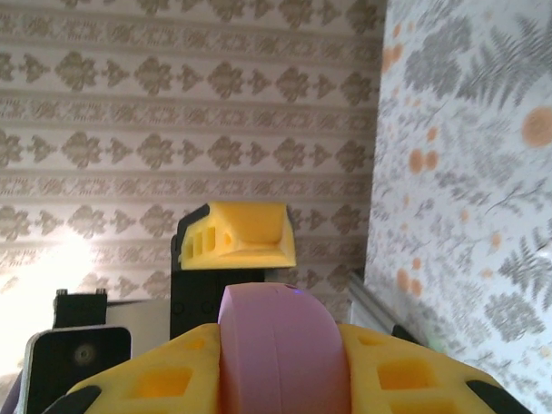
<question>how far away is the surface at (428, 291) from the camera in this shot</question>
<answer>53.2 cm or so.</answer>
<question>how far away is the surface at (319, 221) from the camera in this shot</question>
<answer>79.2 cm or so.</answer>
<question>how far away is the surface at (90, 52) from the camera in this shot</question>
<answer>64.1 cm or so.</answer>
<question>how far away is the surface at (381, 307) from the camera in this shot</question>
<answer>67.3 cm or so.</answer>
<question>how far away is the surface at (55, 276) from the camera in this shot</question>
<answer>71.1 cm or so.</answer>
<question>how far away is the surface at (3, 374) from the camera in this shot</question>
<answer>73.0 cm or so.</answer>
